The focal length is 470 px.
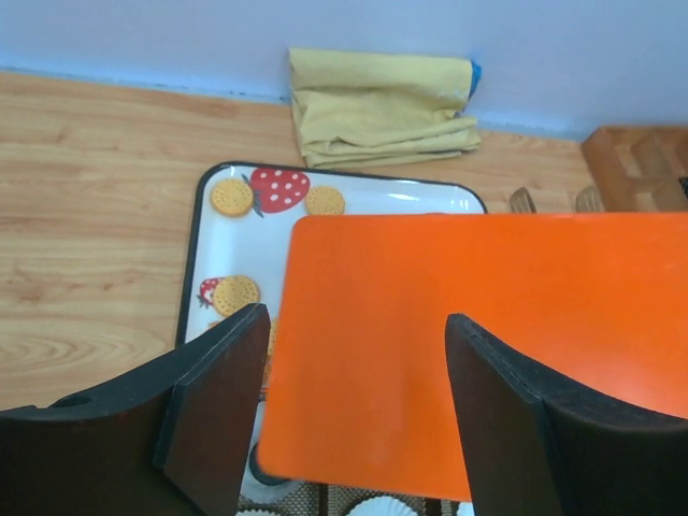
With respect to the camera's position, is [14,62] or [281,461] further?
[14,62]

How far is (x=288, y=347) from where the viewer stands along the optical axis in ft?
1.031

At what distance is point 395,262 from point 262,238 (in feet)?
0.830

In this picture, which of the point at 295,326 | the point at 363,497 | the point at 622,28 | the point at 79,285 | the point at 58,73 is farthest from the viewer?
the point at 58,73

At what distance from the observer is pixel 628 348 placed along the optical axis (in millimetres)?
274

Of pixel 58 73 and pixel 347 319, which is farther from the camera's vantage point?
pixel 58 73

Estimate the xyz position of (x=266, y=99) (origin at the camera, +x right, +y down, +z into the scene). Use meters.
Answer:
(-0.103, -0.210, 0.620)

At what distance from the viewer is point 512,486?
83mm

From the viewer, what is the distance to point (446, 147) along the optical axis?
608mm

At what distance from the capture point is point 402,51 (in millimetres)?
570

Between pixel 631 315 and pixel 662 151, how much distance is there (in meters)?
0.510

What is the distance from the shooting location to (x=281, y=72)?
59.7cm

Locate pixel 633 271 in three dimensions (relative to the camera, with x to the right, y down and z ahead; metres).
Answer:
(0.183, 0.009, 0.287)

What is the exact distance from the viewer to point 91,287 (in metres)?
0.479

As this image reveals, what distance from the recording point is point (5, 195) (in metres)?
0.501

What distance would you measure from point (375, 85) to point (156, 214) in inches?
12.16

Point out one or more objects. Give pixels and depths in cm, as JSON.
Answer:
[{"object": "strawberry-print tray", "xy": [215, 243], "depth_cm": 51.8}]

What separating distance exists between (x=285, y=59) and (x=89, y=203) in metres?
0.285
